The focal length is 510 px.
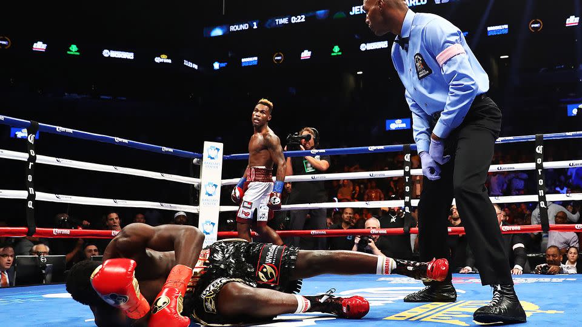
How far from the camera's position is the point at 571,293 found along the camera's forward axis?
2.40m

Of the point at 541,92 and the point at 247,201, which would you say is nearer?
the point at 247,201

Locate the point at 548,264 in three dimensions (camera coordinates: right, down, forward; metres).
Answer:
(2.08, 0.81, 4.11)

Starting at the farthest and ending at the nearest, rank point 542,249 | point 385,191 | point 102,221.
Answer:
point 385,191 → point 102,221 → point 542,249

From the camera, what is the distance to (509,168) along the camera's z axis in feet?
12.8

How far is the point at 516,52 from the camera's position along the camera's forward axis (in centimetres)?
1196

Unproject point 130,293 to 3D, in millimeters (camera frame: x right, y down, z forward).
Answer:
(-409, 333, 1300)

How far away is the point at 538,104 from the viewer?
38.7 ft

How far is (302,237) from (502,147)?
755 cm

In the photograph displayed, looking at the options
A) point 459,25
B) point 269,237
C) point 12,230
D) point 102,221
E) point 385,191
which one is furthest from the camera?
point 459,25

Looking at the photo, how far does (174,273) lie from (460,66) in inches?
49.2

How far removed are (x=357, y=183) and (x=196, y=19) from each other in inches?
301

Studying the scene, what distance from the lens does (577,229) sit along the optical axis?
3.51 metres

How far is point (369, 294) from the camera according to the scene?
2.65 meters

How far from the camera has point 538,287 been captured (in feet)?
8.92

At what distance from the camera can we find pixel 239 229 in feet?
13.3

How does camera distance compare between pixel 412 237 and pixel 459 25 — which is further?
pixel 459 25

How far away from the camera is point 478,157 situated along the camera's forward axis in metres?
1.89

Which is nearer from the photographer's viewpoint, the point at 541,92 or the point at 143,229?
the point at 143,229

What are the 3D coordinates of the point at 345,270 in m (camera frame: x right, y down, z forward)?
(0.21, 0.40, 1.91)

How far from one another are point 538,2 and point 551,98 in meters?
2.18

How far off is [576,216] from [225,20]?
11.0 metres

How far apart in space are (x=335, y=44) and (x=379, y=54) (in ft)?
4.08
